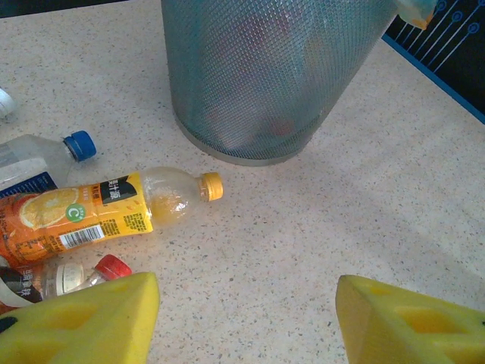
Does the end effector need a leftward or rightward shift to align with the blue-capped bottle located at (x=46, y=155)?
Left
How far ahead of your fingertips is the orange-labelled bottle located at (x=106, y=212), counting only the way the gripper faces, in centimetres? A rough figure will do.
15 cm
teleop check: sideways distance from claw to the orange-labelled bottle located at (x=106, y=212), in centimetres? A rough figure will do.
Left 13 cm
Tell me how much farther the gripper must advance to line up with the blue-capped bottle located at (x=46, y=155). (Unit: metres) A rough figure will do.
0.20 m
